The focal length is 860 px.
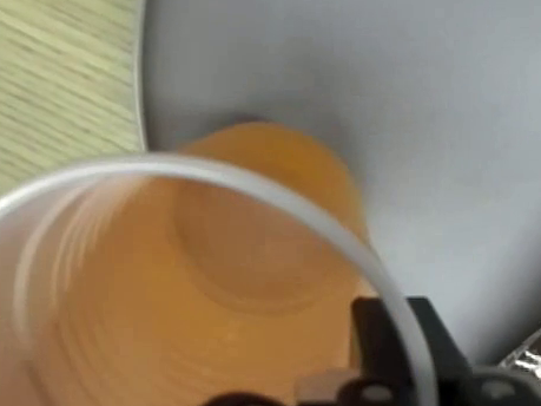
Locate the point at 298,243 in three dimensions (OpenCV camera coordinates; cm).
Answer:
(0.8, 1.2, 25.4)

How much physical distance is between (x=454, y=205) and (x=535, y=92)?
0.129ft

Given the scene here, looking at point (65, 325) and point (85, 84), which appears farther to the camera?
point (85, 84)

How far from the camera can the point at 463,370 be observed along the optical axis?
136 mm

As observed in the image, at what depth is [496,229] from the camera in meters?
0.26

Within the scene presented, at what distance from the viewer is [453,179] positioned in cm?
25.7

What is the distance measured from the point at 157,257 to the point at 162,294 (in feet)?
0.04

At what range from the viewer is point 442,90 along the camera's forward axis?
0.25m

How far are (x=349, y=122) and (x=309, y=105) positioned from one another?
1.3 cm

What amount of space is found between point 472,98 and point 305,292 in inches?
2.86

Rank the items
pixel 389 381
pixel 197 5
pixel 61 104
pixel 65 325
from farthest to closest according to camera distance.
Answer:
pixel 61 104, pixel 197 5, pixel 65 325, pixel 389 381

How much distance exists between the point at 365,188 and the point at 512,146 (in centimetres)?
4.3

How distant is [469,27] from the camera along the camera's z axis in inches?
9.52

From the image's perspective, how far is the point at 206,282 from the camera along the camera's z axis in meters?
0.25

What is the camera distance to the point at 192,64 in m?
0.25

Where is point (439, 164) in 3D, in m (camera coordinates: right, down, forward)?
(0.049, -0.011, 0.256)

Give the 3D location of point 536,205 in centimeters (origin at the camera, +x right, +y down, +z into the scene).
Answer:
(7.8, 0.1, 25.6)

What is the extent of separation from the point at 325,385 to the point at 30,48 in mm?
171

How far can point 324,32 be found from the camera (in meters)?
0.25

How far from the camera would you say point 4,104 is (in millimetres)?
271

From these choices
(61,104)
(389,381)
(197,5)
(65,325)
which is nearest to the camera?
(389,381)

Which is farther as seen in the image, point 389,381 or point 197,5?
point 197,5

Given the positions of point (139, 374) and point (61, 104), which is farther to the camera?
point (61, 104)
